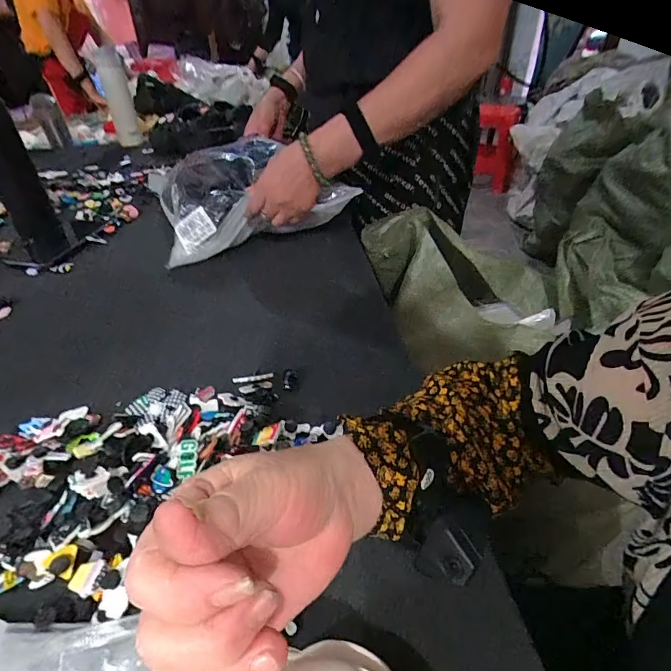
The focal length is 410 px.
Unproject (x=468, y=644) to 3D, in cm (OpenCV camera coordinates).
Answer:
(8.1, 18.8, 25.1)

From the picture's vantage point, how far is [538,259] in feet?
6.92

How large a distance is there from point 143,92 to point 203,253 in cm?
131.3

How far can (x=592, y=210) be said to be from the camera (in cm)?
146.6

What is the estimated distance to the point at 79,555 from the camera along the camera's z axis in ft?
0.93

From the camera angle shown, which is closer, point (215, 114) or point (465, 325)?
point (465, 325)

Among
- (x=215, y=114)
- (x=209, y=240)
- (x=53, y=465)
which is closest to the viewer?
(x=53, y=465)

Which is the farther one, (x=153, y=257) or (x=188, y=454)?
(x=153, y=257)

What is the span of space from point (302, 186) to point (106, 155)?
1043 mm

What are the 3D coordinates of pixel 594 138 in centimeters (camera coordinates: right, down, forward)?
(105.0, -79.7, 167.1)

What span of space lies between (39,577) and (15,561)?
0.066 feet

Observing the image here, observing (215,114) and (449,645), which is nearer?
(449,645)

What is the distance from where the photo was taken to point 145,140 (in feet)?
4.16

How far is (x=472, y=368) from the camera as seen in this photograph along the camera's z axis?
335mm

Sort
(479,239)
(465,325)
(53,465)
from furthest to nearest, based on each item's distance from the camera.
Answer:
1. (479,239)
2. (465,325)
3. (53,465)

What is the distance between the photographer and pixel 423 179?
0.69 metres

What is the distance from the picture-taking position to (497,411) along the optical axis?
0.31m

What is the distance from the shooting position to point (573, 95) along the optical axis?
2.20m

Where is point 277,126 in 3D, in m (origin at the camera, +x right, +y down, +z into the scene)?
(-0.137, -0.497, 0.981)

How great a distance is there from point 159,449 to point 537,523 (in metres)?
0.54

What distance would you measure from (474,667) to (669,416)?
0.593 ft

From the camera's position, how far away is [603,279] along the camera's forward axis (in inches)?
24.85
